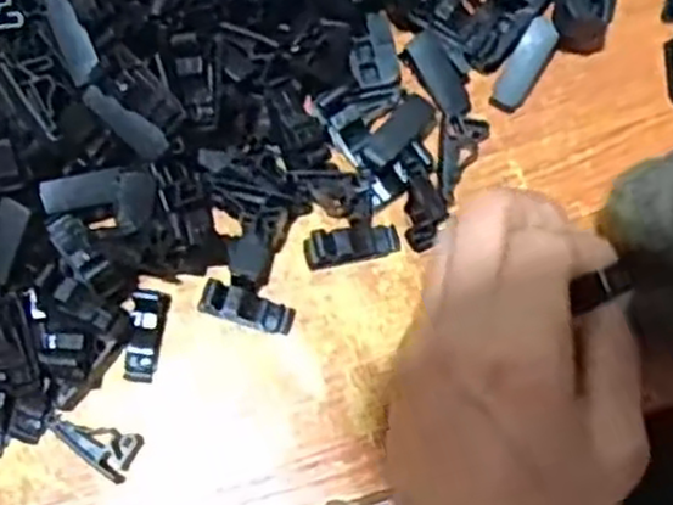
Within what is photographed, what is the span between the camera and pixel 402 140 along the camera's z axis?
0.306 metres

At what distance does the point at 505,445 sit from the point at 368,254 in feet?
0.281

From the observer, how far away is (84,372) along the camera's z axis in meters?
0.281

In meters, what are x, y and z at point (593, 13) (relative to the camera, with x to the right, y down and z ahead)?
(0.080, -0.075, 0.311)

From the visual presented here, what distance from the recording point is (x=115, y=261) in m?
0.278

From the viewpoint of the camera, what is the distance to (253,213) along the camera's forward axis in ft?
0.976

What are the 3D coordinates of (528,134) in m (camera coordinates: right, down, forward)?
(0.064, -0.039, 0.326)

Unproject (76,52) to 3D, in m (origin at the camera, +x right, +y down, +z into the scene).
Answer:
(-0.079, -0.060, 0.281)

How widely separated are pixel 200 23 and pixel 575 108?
130 mm

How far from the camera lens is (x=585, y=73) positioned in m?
0.333

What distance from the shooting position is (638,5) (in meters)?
0.341

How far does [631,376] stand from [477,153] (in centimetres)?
9.1

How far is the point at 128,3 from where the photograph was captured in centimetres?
28.7

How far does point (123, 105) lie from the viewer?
0.917ft

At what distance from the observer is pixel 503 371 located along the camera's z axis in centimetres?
24.7
